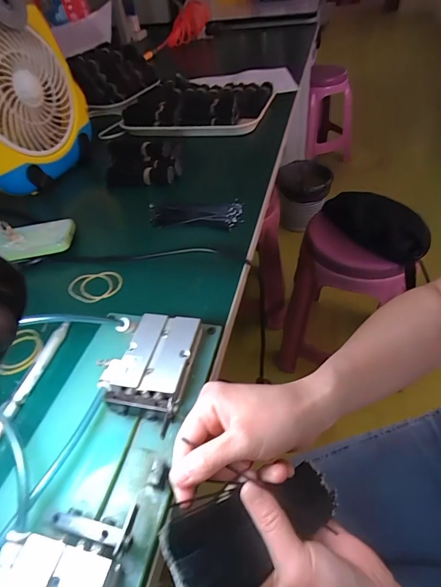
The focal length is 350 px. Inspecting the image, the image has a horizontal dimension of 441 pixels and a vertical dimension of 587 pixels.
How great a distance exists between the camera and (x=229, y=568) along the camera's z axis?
0.209m

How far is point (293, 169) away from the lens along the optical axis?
1.613 metres

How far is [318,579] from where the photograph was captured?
19.8 cm

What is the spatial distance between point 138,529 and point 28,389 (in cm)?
16.1

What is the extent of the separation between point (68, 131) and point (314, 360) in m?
0.828

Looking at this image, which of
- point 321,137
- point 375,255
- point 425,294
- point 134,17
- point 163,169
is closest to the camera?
point 425,294

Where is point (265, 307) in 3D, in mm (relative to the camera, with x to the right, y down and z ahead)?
(161, 52, 1266)

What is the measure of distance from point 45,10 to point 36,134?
96.1 centimetres

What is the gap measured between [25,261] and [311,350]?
0.792 metres

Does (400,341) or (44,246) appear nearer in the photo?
(400,341)

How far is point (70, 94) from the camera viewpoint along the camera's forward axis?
0.614 meters

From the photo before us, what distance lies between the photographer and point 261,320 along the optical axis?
1263 mm

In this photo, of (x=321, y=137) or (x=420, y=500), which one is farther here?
(x=321, y=137)

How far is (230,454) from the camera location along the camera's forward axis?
0.220 meters

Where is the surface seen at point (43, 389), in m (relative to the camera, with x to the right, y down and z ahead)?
(-0.158, 0.086, 0.315)

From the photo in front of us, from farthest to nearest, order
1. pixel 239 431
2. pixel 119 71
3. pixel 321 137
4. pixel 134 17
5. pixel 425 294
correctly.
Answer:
pixel 321 137 > pixel 134 17 > pixel 119 71 > pixel 425 294 > pixel 239 431

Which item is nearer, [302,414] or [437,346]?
[302,414]

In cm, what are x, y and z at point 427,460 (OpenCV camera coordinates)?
(23.9, 19.3, 40.8)

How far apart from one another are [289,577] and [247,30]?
5.908 feet

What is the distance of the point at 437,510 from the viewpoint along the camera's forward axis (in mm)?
406

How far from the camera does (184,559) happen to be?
208 mm

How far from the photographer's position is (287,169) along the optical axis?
1594 mm

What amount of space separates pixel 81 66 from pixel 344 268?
758mm
